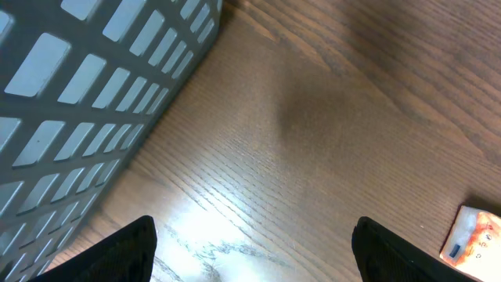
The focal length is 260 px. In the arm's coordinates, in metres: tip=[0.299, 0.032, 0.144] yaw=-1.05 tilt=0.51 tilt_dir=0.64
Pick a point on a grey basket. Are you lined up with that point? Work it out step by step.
Grey basket: pixel (102, 56)
Going straight down, the gripper lands at: (261, 182)
Offset right in the image ≈ -0.071 m
Offset up in the image ≈ 0.075 m
Image right, in the arm's axes = (cos(yaw), sin(yaw)) = (cos(-1.05), sin(-1.05)) = (0.498, -0.867)
Image up, in the arm's axes = (-sin(yaw), cos(yaw)) = (0.867, 0.498)
Move = offset right × image right + offset up × image up = -0.071 × (0.498, -0.867) + 0.075 × (0.867, 0.498) = (0.030, 0.099) m
New position = tip + move = (0.299, 0.032) + (0.030, 0.099) = (0.329, 0.131) m
Distance to move = √(0.030² + 0.099²) = 0.103 m
Lined up (within 0.02 m)? 0.103 ≥ 0.02, so no
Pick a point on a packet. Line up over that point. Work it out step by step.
Packet: pixel (470, 253)
Going straight down, the gripper lands at: (261, 182)
Offset right in the image ≈ 0.181 m
Offset up in the image ≈ -0.056 m
Image right, in the arm's axes = (cos(yaw), sin(yaw)) = (cos(-1.05), sin(-1.05)) = (0.498, -0.867)
Image up, in the arm's axes = (-sin(yaw), cos(yaw)) = (0.867, 0.498)
Move = offset right × image right + offset up × image up = 0.181 × (0.498, -0.867) + (-0.056) × (0.867, 0.498) = (0.042, -0.185) m
New position = tip + move = (0.299, 0.032) + (0.042, -0.185) = (0.341, -0.153) m
Distance to move = √(0.042² + (-0.185)²) = 0.190 m
Lined up before the move (within 0.02 m)? 0.190 ≥ 0.02, so no
